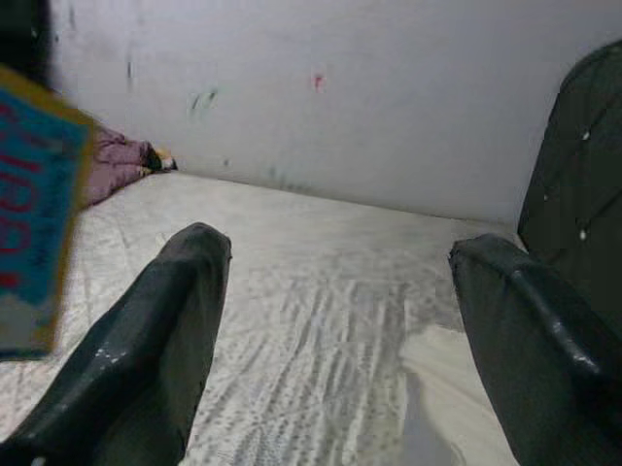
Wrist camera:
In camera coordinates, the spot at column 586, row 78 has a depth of 93.1 cm.
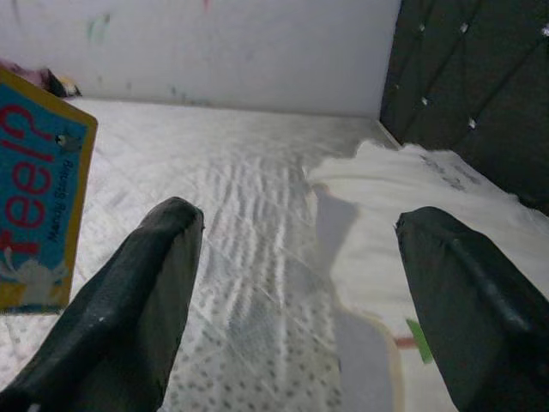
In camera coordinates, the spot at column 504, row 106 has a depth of 62.3 cm.
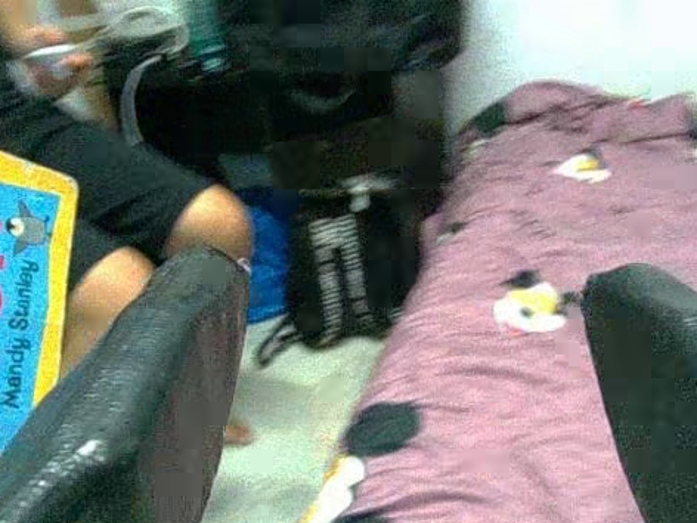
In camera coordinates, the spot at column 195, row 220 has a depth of 89.6 cm.
